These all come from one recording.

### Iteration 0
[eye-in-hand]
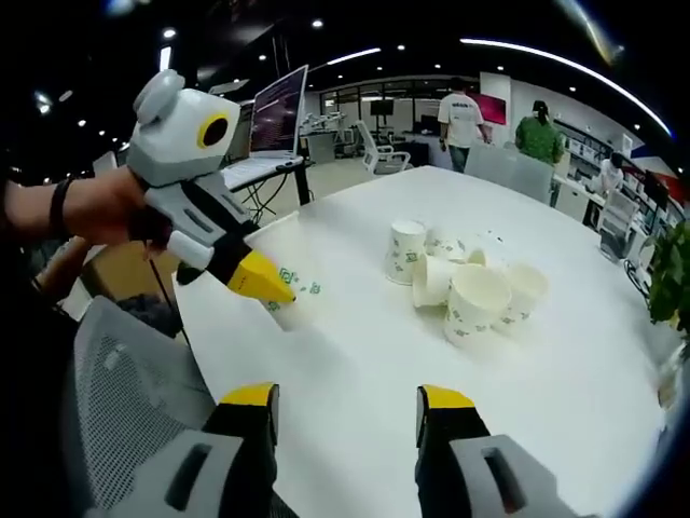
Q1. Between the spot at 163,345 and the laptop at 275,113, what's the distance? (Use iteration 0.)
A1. My estimate is 586 mm.


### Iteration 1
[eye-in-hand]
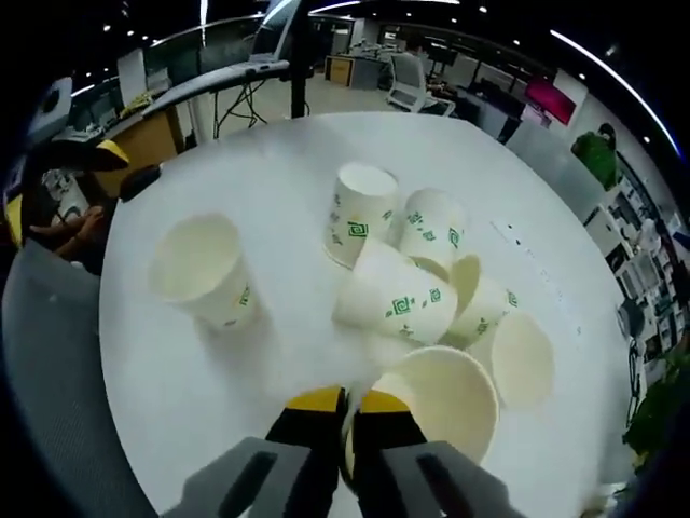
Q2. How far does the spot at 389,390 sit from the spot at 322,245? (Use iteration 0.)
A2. Around 310 mm, point to point.

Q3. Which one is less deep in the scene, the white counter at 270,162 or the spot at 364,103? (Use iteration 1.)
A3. That's the white counter at 270,162.

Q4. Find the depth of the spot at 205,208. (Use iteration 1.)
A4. Estimated at 249 mm.

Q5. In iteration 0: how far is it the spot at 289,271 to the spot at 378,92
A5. I get 5818 mm.

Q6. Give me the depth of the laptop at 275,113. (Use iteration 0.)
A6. 473 mm, roughly.

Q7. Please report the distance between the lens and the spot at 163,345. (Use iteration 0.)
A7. That's 222 mm.

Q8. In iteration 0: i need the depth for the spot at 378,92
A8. About 4022 mm from the camera.

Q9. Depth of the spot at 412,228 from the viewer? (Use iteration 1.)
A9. Maybe 196 mm.

